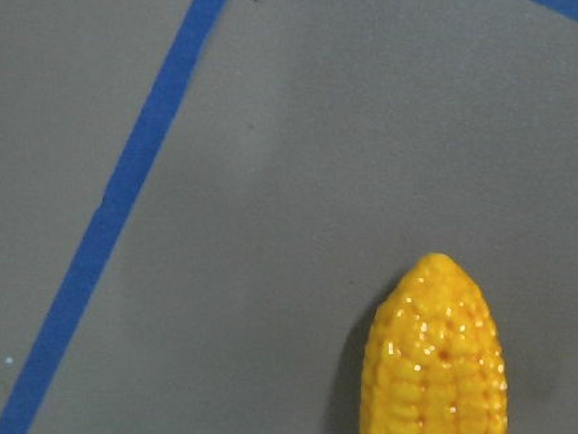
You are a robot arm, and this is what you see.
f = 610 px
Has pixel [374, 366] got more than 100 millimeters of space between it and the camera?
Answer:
Yes.
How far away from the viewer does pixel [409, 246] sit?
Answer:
184 millimeters.
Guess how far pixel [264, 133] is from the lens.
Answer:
184 millimeters.
